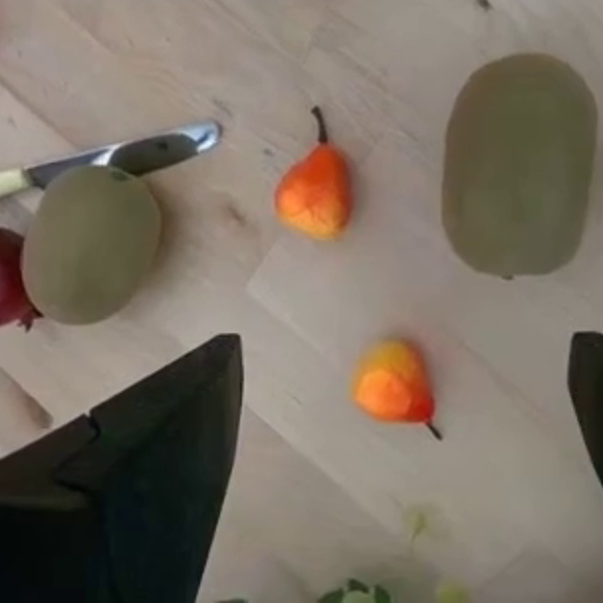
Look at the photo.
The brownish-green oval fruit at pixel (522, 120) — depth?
18.7cm from the camera.

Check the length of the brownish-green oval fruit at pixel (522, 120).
Best guess, 6.9cm.

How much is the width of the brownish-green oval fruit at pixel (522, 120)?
It measures about 4.3cm.

